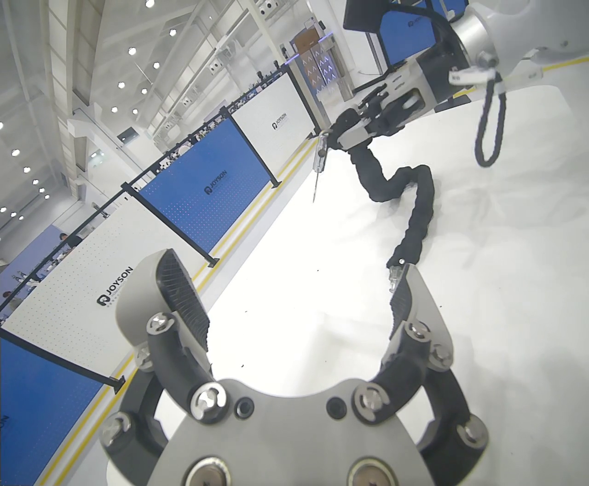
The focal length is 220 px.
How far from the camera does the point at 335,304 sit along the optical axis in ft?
1.031

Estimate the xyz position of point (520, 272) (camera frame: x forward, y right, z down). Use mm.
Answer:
(212, 238, 20)

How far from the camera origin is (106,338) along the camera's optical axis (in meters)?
1.941

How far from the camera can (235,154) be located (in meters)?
2.860

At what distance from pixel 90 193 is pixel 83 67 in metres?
2.745

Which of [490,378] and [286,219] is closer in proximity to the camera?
[490,378]

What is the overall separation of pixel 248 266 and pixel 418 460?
0.490 metres

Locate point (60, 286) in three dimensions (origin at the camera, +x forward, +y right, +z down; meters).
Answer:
(1.708, -1.908, 0.286)

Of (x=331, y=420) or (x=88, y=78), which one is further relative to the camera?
(x=88, y=78)

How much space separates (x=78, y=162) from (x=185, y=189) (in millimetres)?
5034

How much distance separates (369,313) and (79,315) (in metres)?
2.492

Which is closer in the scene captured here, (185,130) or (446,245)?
(446,245)

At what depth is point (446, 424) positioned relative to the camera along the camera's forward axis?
0.211 feet

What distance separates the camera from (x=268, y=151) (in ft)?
10.188

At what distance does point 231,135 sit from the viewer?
2788 mm

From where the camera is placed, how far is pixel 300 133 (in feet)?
10.884

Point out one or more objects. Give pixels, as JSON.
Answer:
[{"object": "black cable lock", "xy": [423, 198]}]

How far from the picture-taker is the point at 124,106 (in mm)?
5094
